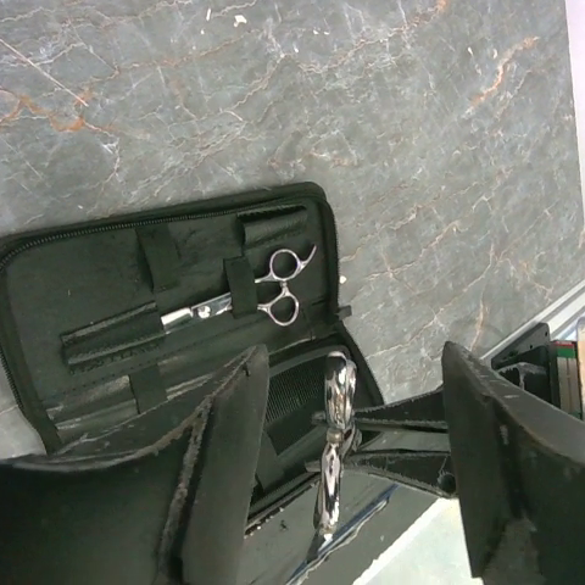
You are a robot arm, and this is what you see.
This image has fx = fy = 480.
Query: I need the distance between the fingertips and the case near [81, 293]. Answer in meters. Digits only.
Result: 0.191
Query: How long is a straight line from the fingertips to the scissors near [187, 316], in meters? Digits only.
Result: 0.187
